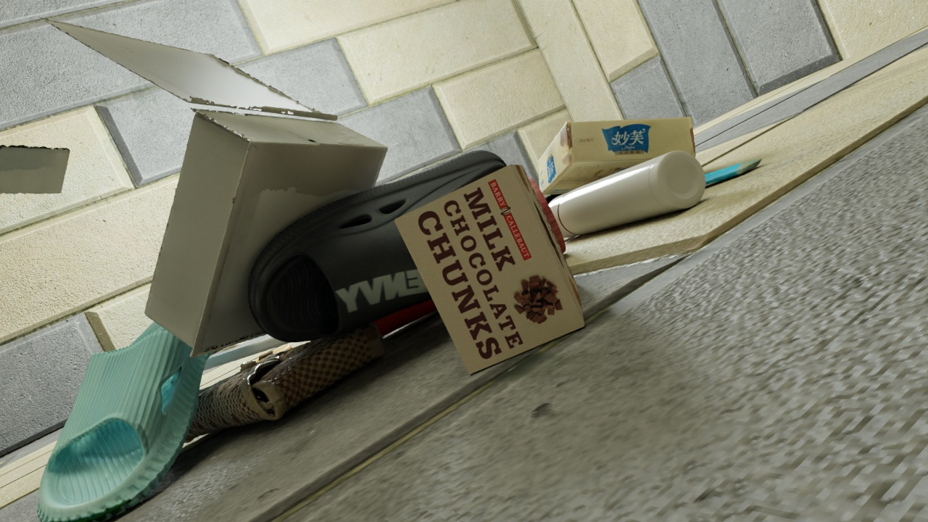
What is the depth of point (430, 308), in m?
0.634
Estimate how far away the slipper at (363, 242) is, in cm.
53.8
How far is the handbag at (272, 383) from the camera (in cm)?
57.1
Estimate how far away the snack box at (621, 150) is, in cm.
87.9
